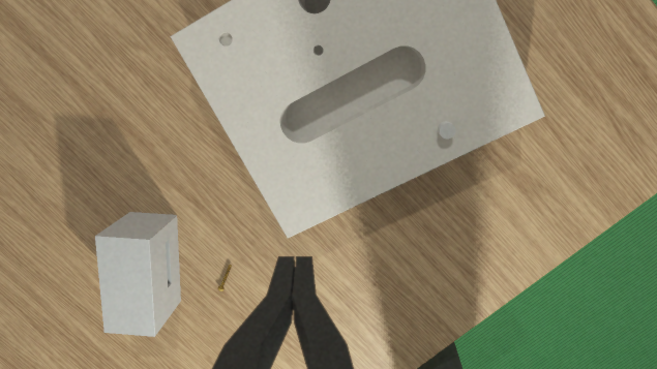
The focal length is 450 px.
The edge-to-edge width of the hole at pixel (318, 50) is 7 mm.
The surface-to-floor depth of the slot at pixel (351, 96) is 25 mm.
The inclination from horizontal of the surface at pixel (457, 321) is 0 deg.
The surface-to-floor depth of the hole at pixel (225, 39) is 3 mm.
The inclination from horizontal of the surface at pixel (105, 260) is 0 deg.
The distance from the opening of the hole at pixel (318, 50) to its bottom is 7 mm.
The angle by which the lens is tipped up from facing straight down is 17 deg.
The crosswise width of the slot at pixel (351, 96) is 30 mm.
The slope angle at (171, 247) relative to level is 86 deg.
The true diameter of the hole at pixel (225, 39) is 9 mm.
